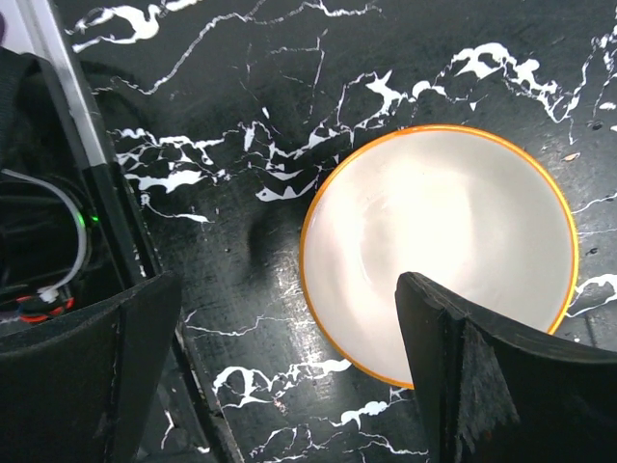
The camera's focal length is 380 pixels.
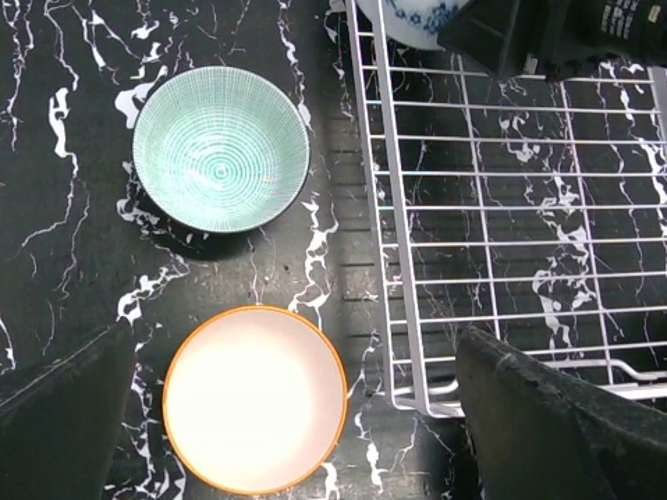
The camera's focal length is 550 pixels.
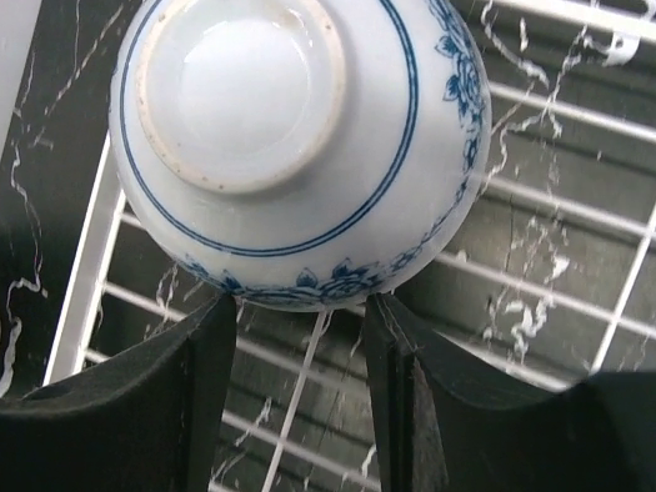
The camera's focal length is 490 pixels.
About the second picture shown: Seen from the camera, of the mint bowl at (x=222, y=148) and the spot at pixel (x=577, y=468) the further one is the mint bowl at (x=222, y=148).
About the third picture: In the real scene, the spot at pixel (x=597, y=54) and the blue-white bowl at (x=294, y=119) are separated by 0.14 m, point to point.
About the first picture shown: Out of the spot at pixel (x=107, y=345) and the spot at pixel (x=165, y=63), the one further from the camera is the spot at pixel (x=165, y=63).
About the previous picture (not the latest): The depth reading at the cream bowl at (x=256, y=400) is 0.35 m.
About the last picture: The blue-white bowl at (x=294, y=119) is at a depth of 0.11 m.
